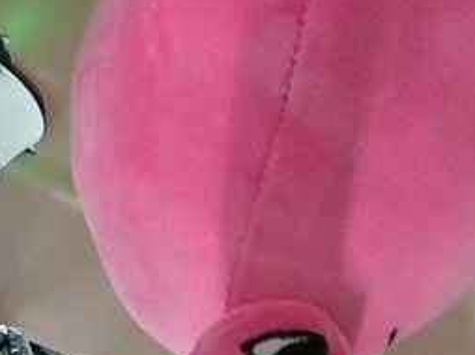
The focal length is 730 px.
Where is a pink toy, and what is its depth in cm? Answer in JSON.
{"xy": [320, 81], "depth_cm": 17.7}
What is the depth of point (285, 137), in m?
0.177
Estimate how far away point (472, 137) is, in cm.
19.0
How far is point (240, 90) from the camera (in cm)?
17.8
